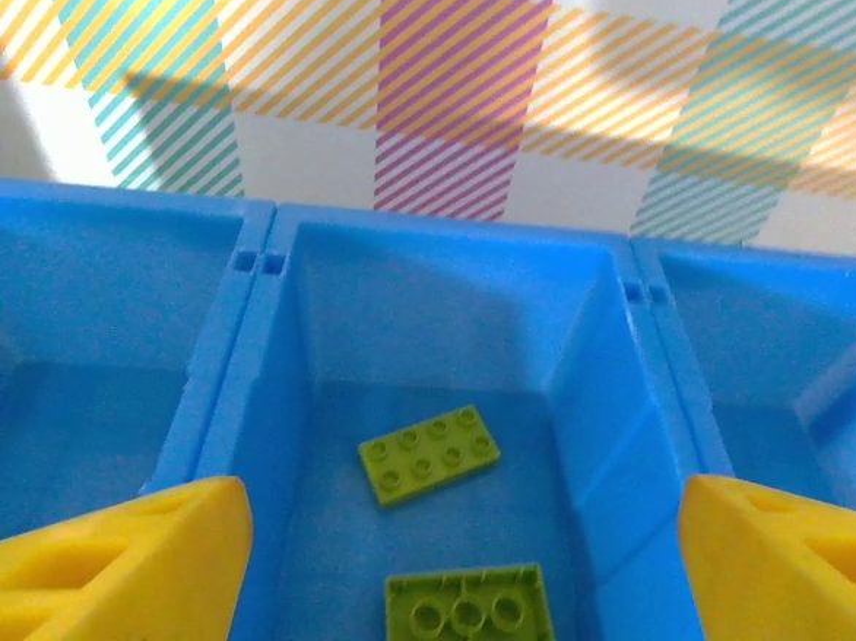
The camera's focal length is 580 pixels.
Prompt: What's the along-axis gap between the gripper tips and the lime green lego seen at (x=446, y=447)?
Response: Roughly 15 cm.

Prompt: Is the blue tray seen at (x=384, y=320) within 4 cm of the gripper's line of approach?
Response: Nope.

Prompt: Compute the distance along the gripper's forward axis from the finger tips to the blue tray seen at (x=384, y=320).
Response: Roughly 17 cm.

